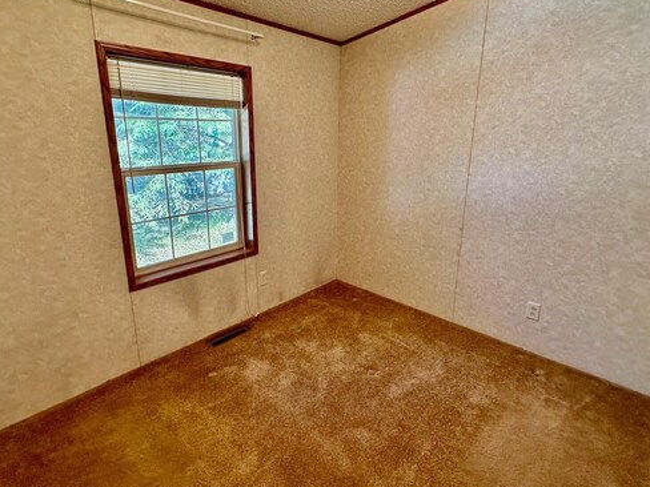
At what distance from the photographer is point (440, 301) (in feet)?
8.61

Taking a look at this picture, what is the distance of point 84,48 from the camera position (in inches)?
59.0

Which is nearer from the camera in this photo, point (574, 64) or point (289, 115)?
point (574, 64)

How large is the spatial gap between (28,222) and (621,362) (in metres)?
3.18

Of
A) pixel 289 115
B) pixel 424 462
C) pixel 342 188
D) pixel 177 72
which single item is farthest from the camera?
pixel 342 188

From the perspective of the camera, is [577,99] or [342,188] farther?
[342,188]

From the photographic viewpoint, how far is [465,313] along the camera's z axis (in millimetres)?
2500

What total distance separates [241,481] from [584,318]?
200 cm

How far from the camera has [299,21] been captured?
7.41 feet

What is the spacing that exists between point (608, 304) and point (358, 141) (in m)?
1.99

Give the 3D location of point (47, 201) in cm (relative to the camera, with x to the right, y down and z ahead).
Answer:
(-139, -21, 153)

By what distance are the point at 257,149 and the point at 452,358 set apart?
1.95 meters

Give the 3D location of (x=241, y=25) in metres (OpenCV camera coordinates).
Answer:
(-0.57, -1.49, 2.08)

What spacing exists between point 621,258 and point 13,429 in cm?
322

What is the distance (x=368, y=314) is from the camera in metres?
2.73

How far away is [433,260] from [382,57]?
1644 millimetres

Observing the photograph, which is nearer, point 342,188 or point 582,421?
point 582,421

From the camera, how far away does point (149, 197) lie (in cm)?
196

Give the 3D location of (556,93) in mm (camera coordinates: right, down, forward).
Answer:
(1280, -846, 1825)

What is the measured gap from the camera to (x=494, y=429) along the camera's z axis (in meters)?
1.70

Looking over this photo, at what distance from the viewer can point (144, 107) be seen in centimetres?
181

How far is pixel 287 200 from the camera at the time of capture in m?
2.66

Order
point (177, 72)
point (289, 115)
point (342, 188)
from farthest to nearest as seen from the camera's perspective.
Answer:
point (342, 188), point (289, 115), point (177, 72)
